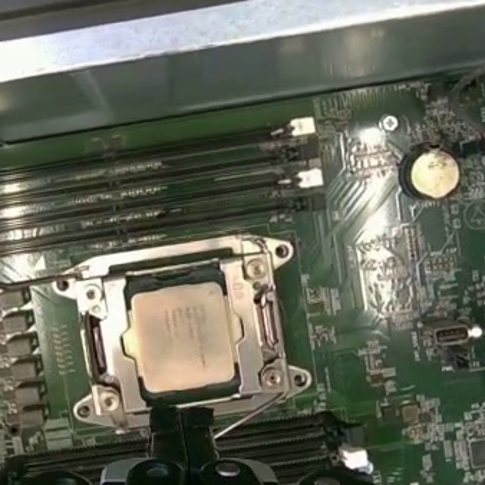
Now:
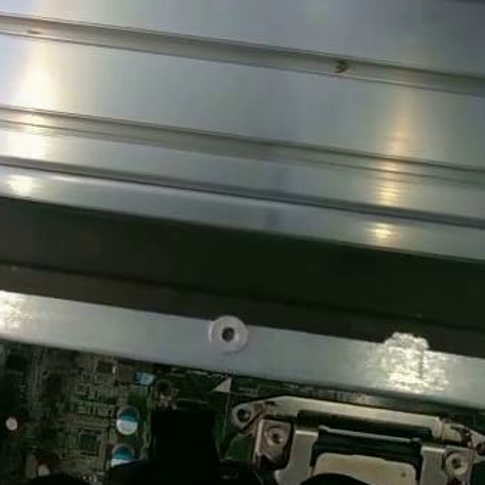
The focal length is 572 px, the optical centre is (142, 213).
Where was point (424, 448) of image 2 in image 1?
[222, 264]
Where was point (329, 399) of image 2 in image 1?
[132, 248]
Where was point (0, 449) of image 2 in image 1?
out of view
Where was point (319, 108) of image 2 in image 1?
hidden
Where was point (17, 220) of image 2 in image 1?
moved
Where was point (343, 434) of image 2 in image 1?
[149, 273]
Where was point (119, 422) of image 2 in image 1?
out of view
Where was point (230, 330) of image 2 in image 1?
moved
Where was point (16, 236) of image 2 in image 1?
moved
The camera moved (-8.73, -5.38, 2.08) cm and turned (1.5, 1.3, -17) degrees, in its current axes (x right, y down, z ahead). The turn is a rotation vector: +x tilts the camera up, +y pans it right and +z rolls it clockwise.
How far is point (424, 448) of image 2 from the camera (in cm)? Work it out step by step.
In image 1: (222, 264)
Lens distortion: small
Corrected for the turn = (222, 264) rotated by (-1.5, -1.3, 17) degrees = (189, 298)
Shift in x = 189 − 424 = -235 px
Pixels from centre = 189 − 142 = 47 px
Depth = (focal length × move right − pixels from centre × move ahead) ÷ shift = (572 × (-8.73) − 47 × 2.08) ÷ (-235) = (-4993.56 − 97.76) ÷ (-235) = -5091.32 ÷ (-235) = 21.7 cm
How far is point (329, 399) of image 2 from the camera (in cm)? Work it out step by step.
In image 1: (132, 248)
Lens distortion: small
Corrected for the turn = (132, 248) rotated by (-1.5, -1.3, 17) degrees = (107, 256)
Shift in x = 107 − 329 = -222 px
Pixels from centre = 107 − 142 = -35 px
Depth = (focal length × move right − pixels from centre × move ahead) ÷ shift = (572 × (-8.73) − (-35) × 2.08) ÷ (-222) = (-4993.56 − (-72.8)) ÷ (-222) = -4920.76 ÷ (-222) = 22.2 cm
